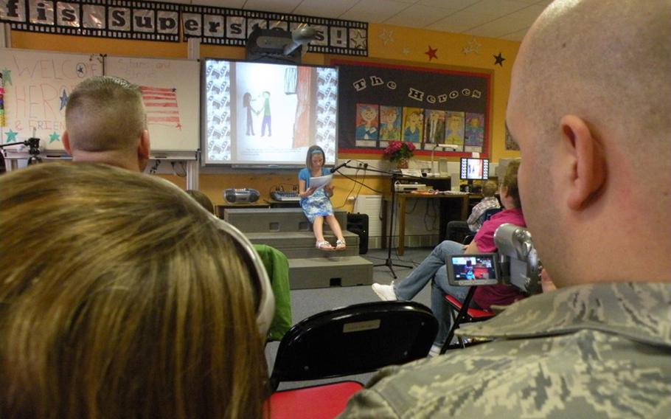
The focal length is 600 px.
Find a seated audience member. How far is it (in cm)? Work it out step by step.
Position in the image: (456, 248)
Endpoints: (431, 353), (518, 160)
Size in the image = √((518 - 431)² + (353 - 160)²) = 212 px
True size ≈ 130.1 cm
Depth = focal length · true size / size in the image = 600 · 130.1 / 212 = 368.2 cm
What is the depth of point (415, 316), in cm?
266.0
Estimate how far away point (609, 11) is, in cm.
184.4
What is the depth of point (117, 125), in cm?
295.7
